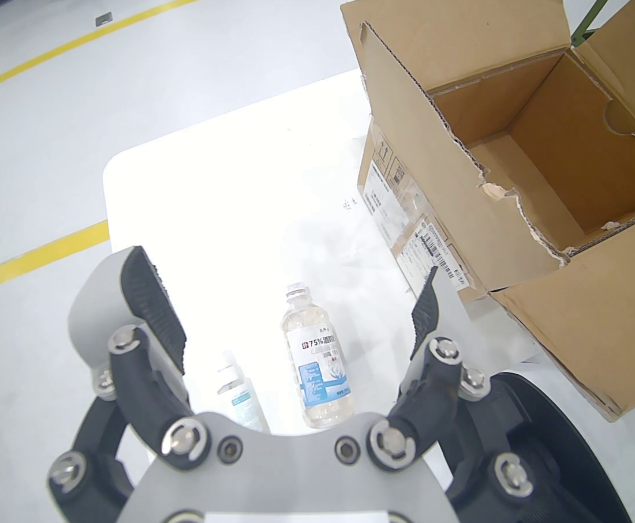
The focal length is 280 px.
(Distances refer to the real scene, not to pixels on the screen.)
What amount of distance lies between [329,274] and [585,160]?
16.09 inches

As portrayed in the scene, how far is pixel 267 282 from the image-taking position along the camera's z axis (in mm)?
428

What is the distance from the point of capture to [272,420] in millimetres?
371

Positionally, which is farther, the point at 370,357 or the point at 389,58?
the point at 370,357

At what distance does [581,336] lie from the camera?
0.222 metres

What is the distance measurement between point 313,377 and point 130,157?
1.715 feet

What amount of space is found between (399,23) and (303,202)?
26.6cm

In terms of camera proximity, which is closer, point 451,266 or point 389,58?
point 389,58

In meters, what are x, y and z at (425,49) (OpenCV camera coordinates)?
(0.127, -0.250, 0.320)

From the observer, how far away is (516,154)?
0.487 meters

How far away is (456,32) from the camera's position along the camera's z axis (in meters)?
0.324

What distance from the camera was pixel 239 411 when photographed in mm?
343

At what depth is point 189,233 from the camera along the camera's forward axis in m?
0.451

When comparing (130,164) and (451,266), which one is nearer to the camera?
(451,266)

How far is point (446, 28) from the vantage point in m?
0.321

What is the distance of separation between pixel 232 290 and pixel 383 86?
1.089ft

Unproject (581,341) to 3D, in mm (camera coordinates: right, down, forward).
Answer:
(205, 62, 219)
